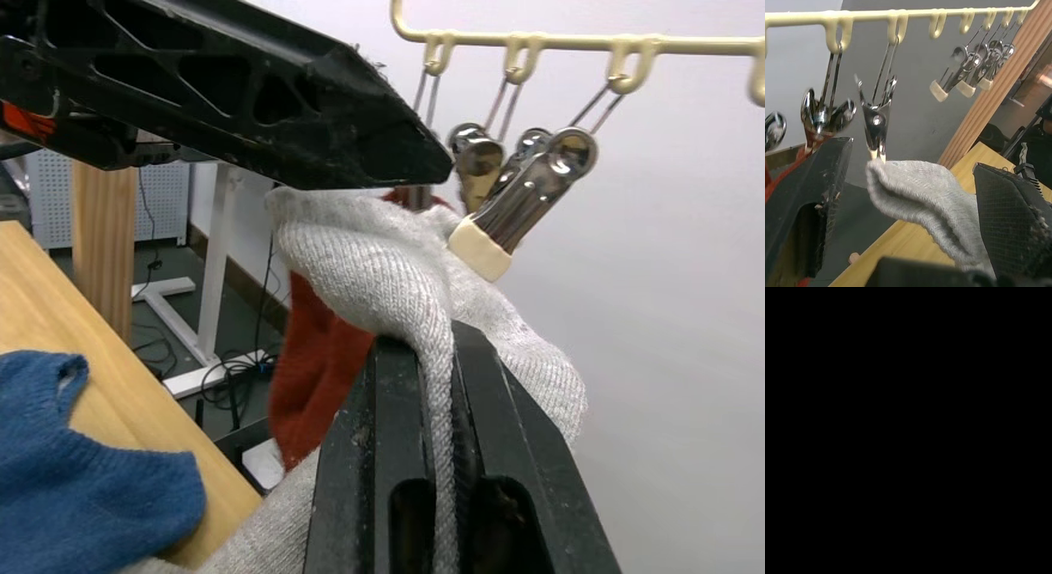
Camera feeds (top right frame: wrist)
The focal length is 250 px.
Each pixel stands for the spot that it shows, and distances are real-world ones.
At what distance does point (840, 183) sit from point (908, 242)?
29.4 centimetres

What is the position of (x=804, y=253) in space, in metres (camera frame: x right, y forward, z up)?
(-0.027, 0.065, -0.029)

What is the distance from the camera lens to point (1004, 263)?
3.00 inches

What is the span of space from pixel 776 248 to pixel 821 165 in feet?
0.084

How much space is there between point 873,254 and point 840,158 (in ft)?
0.916

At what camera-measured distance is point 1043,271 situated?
0.065m

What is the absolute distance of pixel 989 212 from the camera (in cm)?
9.0

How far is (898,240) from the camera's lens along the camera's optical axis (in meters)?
0.343

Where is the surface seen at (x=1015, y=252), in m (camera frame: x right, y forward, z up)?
(0.031, 0.073, -0.031)

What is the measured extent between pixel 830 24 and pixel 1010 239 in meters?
0.129

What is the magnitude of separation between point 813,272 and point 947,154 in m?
0.569

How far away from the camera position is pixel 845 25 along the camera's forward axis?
14.2 cm

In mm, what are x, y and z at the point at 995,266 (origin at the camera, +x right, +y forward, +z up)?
(27, 80, -39)

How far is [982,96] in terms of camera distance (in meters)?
0.521

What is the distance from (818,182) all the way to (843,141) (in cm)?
2.4

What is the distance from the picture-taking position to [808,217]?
6.3 centimetres

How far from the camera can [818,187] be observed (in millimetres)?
65

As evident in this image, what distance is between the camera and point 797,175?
69 millimetres
